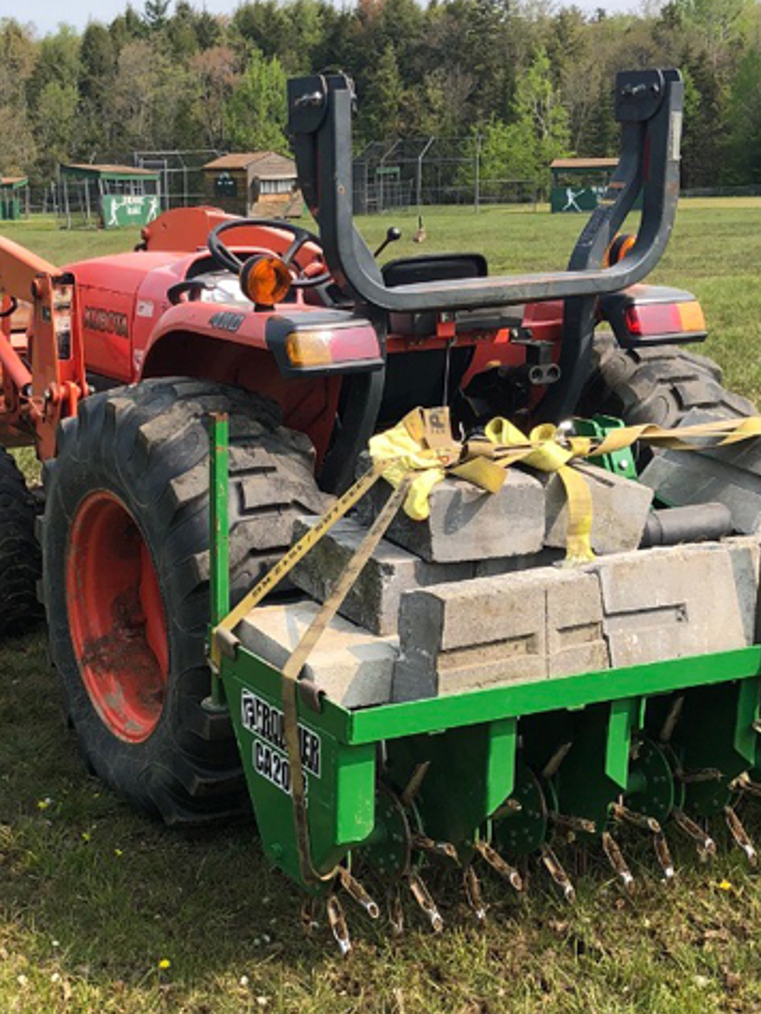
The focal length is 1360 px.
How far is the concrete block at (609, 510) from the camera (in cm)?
334.8
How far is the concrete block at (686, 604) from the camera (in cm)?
315.0
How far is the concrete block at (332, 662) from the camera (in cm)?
310.2
